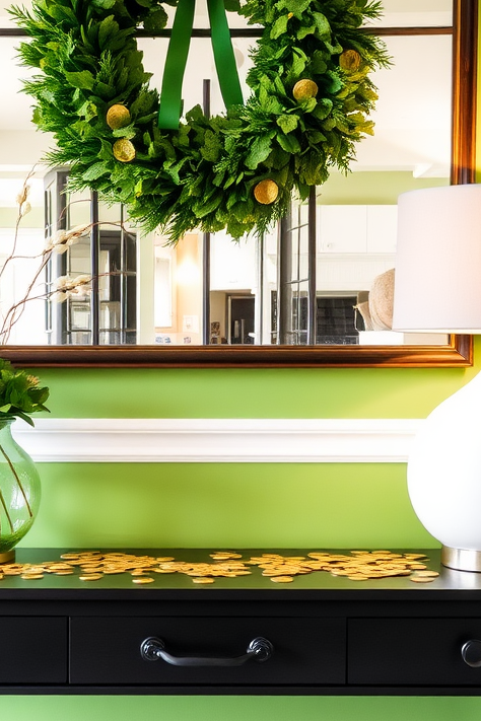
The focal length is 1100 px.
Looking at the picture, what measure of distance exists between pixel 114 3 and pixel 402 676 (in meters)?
1.18

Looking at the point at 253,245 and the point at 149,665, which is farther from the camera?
the point at 253,245

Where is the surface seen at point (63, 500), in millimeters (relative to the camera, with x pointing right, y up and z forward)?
(-326, -258, 1993)

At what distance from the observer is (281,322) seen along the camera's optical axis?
2.00m

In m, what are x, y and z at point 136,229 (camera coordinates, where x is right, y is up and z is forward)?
(-0.19, 0.24, 1.99)

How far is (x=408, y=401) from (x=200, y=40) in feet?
2.45

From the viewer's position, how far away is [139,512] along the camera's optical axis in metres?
2.00

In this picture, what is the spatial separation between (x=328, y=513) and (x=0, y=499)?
2.00ft

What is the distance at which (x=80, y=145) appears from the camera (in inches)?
74.6

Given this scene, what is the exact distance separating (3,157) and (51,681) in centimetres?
93

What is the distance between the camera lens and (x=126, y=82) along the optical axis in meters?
1.88

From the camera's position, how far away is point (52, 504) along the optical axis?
6.53 ft

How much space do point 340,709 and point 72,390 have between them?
766mm

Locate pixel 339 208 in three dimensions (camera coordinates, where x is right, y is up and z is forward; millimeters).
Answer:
(177, 272, 1998)

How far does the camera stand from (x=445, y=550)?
1.83m

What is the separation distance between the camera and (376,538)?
2017 mm

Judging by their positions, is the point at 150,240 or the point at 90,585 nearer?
the point at 90,585

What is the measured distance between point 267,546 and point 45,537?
16.2 inches

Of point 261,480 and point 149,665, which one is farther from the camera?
point 261,480

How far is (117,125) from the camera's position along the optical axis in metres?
1.86

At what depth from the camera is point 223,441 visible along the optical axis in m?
2.00
